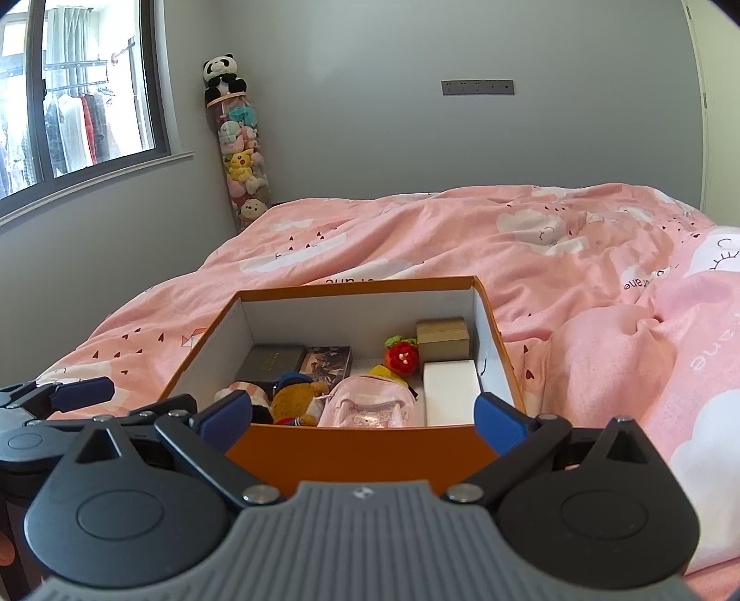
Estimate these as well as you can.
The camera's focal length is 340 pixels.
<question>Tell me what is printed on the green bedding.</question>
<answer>The bedding is actually pink, and it is printed with white clouds, small dark triangles and some lettering.</answer>
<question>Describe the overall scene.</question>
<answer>An open orange-rimmed box holding plush toys, small boxes and other items sits in front of a bed in a room with grey walls. A tall clear tube of stuffed toys stands in the corner near a window, through which hanging clothes can be seen. Dark gripper parts with blue pads fill the lower part of the view.</answer>
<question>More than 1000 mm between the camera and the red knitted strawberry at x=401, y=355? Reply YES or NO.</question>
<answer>NO.</answer>
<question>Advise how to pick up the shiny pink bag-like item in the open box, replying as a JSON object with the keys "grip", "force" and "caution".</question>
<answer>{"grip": "pinch the body of the item from both sides", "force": "gentle", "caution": "lift straight up so it does not drag the plush toys beside it"}</answer>
